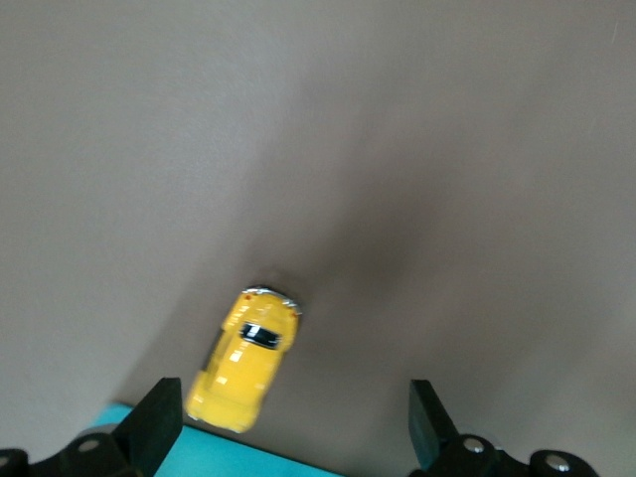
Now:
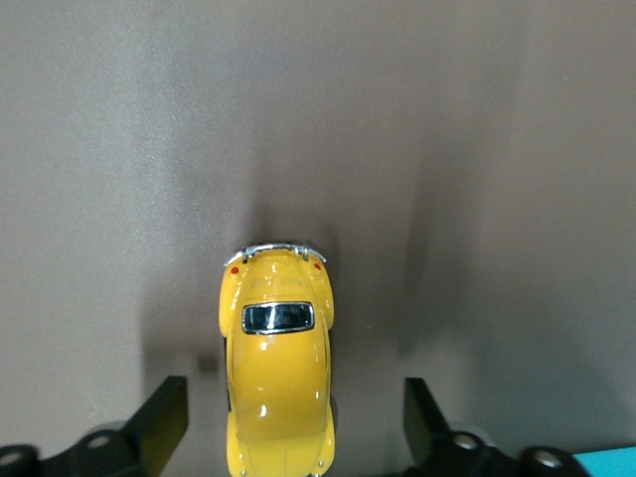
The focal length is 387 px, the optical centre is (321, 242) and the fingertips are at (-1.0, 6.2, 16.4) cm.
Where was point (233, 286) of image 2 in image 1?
[242, 306]
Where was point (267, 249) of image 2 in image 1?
[269, 293]
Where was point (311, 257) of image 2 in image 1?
[292, 308]
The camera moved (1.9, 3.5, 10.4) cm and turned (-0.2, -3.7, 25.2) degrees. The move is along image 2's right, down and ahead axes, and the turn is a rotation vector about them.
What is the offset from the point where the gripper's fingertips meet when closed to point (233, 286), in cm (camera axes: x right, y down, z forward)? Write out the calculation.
Match in image 1: (242, 306)
Lens distortion: small
Corrected for the turn = (242, 306) rotated by (0.2, 3.7, -25.2) degrees = (301, 326)
Shift in x = 301 - 233 = 68 px
Pixels from centre = 301 - 321 = -20 px
Depth = (focal length * move right - pixels from centre * move ahead) / shift = (387 * 1.9 - (-20) * 10.4) / 68 = (735.3 - (-208)) / 68 = 943.3 / 68 = 13.9 cm
Right of the camera = (x - centre x) * depth / focal length = (233 - 321) * 13.9 / 387 = -3.2 cm
Down from the camera = (y - centre y) * depth / focal length = (286 - 242) * 13.9 / 387 = 1.6 cm
From the fingertips = (right, down, depth) - fingertips = (-3.2, 1.6, 13.9) - (-1.0, 6.2, 16.4) = (-2.2, -4.6, -2.5) cm
If I closed now, would that point be between the fingertips? no
